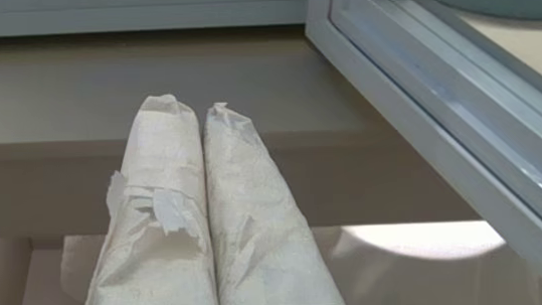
Q: From the camera's point of view, which is nearer: pixel (299, 77) or pixel (513, 142)?
A: pixel (513, 142)
Q: Find the distance between pixel (504, 109) and the camera. (Unit: inches) Digits only.
A: 13.8
Q: What distance separates pixel (360, 47) from the camera in inches? Digits only.
A: 17.4
Q: Of the two, pixel (497, 188) and pixel (51, 1), which is closest to the camera?
A: pixel (497, 188)
Q: From where this photo was taken, how far away is pixel (306, 132) in inches? Digits only.
A: 17.7
